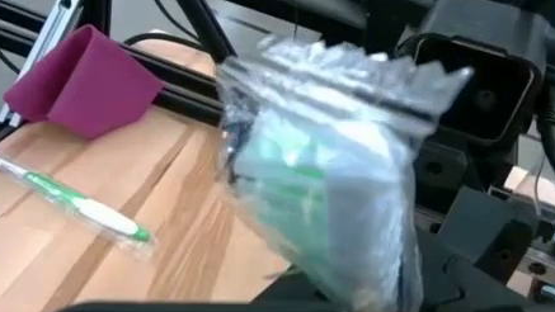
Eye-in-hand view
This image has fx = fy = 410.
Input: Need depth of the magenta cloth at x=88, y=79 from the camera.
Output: 41.9 centimetres
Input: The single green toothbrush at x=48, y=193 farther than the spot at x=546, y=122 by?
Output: 23.0 centimetres
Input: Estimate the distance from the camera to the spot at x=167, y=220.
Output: 39.2 centimetres
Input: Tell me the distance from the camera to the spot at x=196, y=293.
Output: 34.3 centimetres
